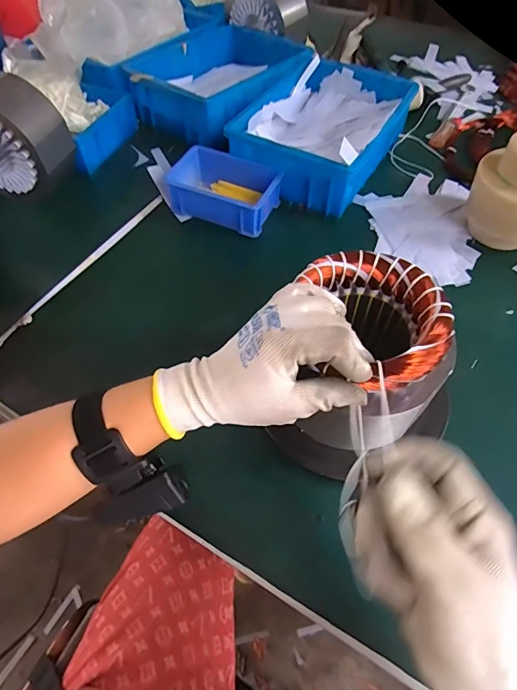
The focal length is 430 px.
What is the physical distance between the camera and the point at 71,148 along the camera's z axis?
0.611 meters

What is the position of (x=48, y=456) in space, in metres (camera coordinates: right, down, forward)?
(-0.144, 0.076, 0.292)

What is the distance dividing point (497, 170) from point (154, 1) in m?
0.612

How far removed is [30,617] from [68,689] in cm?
71.1

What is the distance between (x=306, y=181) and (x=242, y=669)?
3.276 feet

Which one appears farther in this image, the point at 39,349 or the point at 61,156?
the point at 61,156

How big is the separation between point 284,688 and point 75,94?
116.3cm

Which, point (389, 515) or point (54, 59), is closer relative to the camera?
point (389, 515)

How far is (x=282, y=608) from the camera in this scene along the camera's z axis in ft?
3.341

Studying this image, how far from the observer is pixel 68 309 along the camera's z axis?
1.744 ft

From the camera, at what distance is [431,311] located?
0.330 metres

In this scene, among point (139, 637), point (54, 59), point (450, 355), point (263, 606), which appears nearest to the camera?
point (450, 355)

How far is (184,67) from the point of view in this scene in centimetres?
77.4

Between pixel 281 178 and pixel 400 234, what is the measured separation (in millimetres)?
181

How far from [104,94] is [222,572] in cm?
77.6

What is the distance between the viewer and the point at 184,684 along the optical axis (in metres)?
0.468

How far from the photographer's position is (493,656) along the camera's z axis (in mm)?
190

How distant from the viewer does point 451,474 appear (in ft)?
0.740

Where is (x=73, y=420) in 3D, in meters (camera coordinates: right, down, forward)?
(-0.130, 0.053, 0.300)

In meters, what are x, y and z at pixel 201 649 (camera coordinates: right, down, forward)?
(-0.067, 0.354, 0.495)

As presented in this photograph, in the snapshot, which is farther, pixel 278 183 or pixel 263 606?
pixel 263 606

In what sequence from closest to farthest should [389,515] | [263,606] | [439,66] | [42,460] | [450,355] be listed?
1. [389,515]
2. [42,460]
3. [450,355]
4. [439,66]
5. [263,606]

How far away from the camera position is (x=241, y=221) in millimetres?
569
